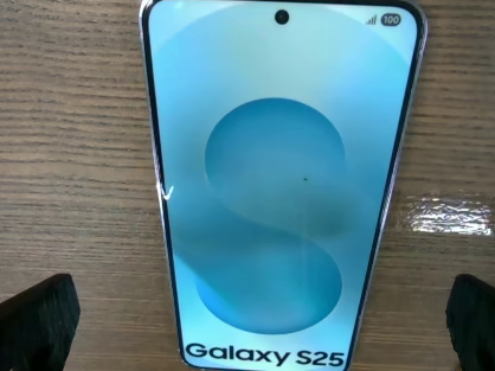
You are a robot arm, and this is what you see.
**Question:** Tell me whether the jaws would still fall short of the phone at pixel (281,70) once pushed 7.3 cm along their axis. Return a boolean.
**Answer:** false

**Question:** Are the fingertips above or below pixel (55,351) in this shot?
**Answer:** above

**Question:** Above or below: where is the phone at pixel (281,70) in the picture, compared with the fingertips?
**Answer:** above

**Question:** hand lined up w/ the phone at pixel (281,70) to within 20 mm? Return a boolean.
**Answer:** false

